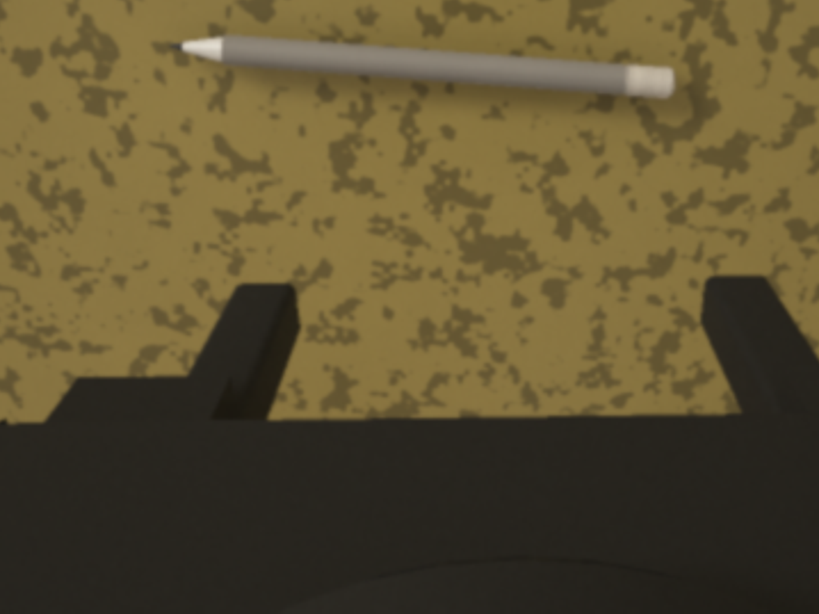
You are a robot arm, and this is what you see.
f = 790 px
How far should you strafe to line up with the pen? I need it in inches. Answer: 0.6 left
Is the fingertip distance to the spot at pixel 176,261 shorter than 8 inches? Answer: Yep.
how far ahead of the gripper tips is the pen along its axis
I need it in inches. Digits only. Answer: 2.8
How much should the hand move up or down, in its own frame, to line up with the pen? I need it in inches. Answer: 1.0 up
